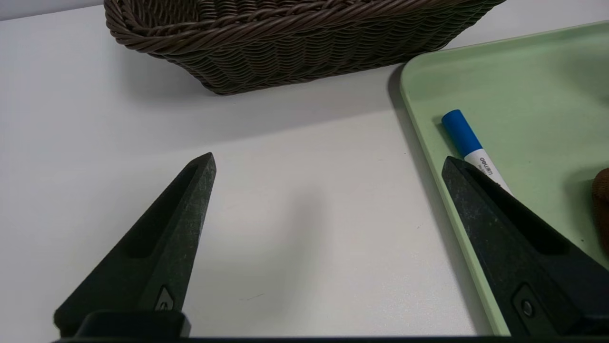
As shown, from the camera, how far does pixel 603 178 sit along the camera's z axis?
0.698 ft

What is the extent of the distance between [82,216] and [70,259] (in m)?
0.03

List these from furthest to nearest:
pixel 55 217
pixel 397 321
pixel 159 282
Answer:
pixel 55 217 → pixel 397 321 → pixel 159 282

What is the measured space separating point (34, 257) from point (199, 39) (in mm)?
211

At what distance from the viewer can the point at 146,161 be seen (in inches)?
10.33

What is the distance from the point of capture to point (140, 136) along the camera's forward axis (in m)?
0.27

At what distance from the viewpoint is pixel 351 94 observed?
0.28 metres

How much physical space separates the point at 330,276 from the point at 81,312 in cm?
17.4

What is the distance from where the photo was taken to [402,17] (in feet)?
0.68

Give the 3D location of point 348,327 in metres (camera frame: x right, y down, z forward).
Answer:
(0.029, 0.102, 0.202)

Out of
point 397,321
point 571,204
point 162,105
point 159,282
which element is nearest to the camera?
point 159,282

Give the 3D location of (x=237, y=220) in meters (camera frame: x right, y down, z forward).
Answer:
(-0.051, 0.036, 0.236)

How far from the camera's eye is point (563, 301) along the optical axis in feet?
0.21

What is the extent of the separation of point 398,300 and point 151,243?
0.588 ft

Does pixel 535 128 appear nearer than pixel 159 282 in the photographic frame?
No

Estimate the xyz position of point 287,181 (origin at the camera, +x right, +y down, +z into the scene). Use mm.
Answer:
(-14, 7, 247)

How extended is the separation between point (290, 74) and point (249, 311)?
193 mm

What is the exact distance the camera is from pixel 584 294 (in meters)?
0.06

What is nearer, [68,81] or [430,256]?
[430,256]

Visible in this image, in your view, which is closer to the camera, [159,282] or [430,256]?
[159,282]

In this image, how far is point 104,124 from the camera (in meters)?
0.28

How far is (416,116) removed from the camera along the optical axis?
0.821 feet

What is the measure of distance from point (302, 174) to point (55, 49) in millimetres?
306
